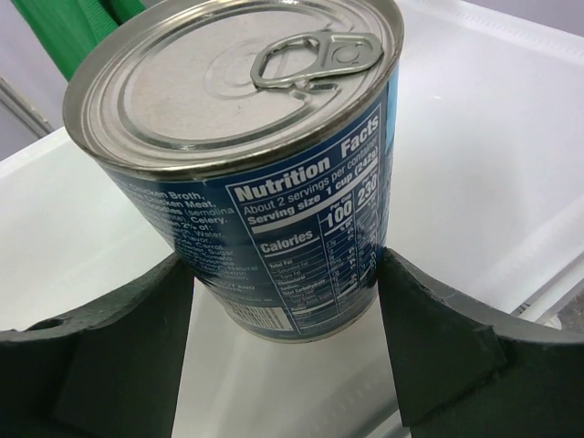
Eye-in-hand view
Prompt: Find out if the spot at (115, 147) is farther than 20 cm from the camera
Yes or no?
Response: No.

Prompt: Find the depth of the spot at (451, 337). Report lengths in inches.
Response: 3.2 in or so.

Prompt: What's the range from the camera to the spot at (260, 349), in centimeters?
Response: Close to 14.8 cm.

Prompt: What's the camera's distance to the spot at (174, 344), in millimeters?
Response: 114 mm.

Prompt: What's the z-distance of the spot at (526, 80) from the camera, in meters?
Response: It's 0.197 m away.

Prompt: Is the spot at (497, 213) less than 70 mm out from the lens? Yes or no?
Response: No.

